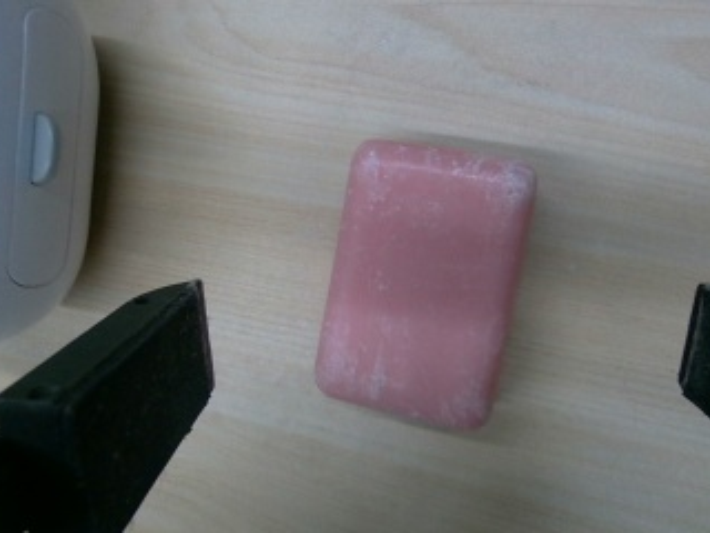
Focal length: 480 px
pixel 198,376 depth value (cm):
9.1
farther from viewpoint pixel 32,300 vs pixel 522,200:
pixel 32,300
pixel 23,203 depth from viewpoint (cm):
14.4
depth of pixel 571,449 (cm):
14.8
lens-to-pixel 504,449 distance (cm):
15.4
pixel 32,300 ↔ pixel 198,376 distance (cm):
9.6
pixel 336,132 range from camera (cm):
16.9
